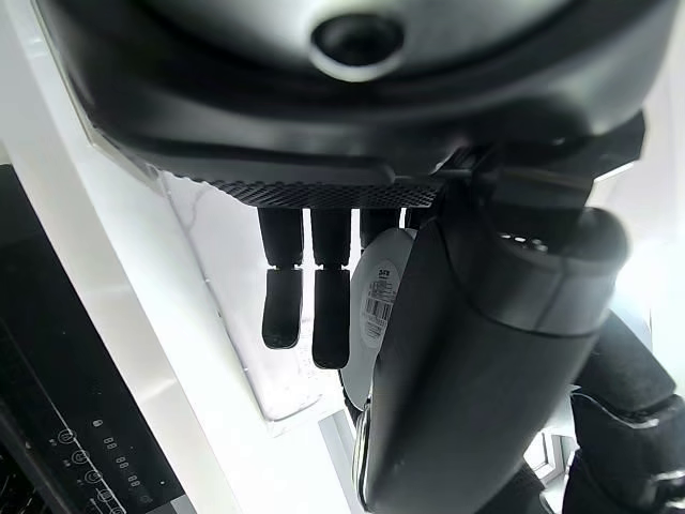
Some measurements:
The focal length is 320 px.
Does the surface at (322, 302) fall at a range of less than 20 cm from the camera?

yes

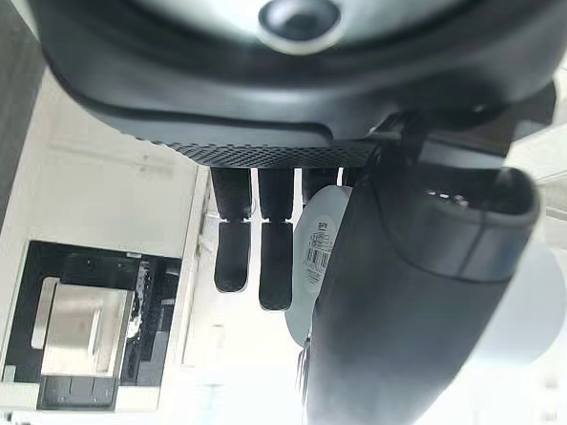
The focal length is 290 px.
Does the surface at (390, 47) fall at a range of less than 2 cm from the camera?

no

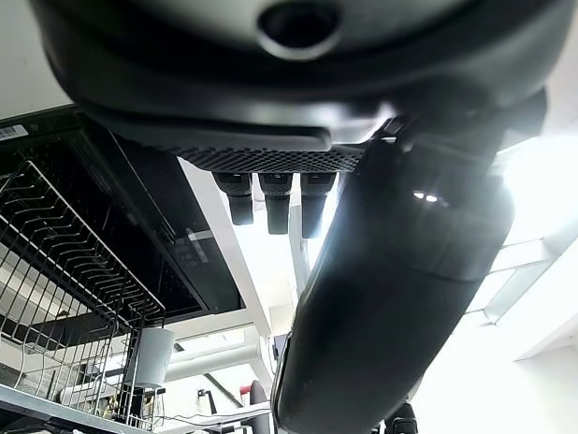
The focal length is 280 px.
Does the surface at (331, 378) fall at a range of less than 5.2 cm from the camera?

no

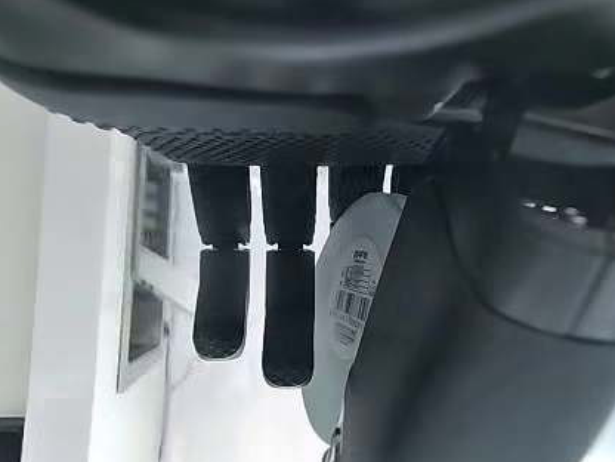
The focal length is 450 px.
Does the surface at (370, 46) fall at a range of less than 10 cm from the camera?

yes

